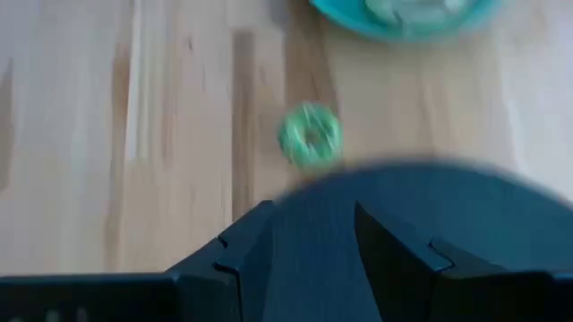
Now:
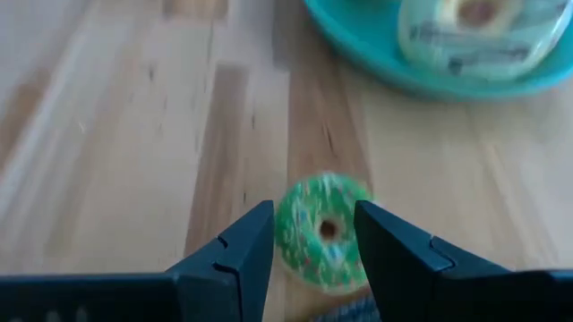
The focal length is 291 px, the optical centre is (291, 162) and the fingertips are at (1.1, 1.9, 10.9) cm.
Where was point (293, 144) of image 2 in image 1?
[288, 86]
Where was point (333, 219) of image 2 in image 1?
[311, 131]
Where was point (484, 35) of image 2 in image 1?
out of view
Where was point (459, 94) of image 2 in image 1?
[405, 41]
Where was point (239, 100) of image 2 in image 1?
[251, 58]
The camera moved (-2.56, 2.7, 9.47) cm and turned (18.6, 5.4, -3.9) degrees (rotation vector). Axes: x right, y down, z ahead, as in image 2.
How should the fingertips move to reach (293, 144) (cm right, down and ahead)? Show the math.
Same point in image 1: (288, 86)
Lens distortion: small
With the camera's turn undone = (288, 86) rotated by (-18.6, -5.4, 3.9) degrees = (263, 181)
Disparity in y = 181 - 144 = 37 px
Pixels from centre = 181 - 162 = 19 px
Depth = (focal length * move down - pixels from centre * move ahead) / disparity = (291 * 2.7 - 19 * 9.47) / 37 = (785.7 - 179.93) / 37 = 605.77 / 37 = 16.4 cm
Right of the camera = (x - centre x) * depth / focal length = (293 - 291) * 16.4 / 291 = 0.1 cm
Down from the camera = (y - centre y) * depth / focal length = (144 - 162) * 16.4 / 291 = -1.0 cm
From the fingertips = (right, down, depth) - fingertips = (0.1, -1.0, 16.4) - (1.1, 1.9, 10.9) = (-1.0, -2.9, 5.5) cm
Between the fingers? no
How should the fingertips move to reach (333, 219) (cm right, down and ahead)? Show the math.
Same point in image 1: (311, 131)
Lens distortion: small
With the camera's turn undone = (311, 131) rotated by (-18.6, -5.4, 3.9) degrees = (282, 227)
Disparity in x = 282 - 333 = -51 px
Pixels from centre = 282 - 291 = -9 px
Depth = (focal length * move right - pixels from centre * move ahead) / disparity = (291 * (-2.56) - (-9) * 9.47) / (-51) = (-744.96 - (-85.23)) / (-51) = -659.73 / (-51) = 12.9 cm
Right of the camera = (x - centre x) * depth / focal length = (333 - 291) * 12.9 / 291 = 1.9 cm
Down from the camera = (y - centre y) * depth / focal length = (219 - 162) * 12.9 / 291 = 2.5 cm
From the fingertips = (right, down, depth) - fingertips = (1.9, 2.5, 12.9) - (1.1, 1.9, 10.9) = (0.8, 0.6, 2.0) cm
Between the fingers? no
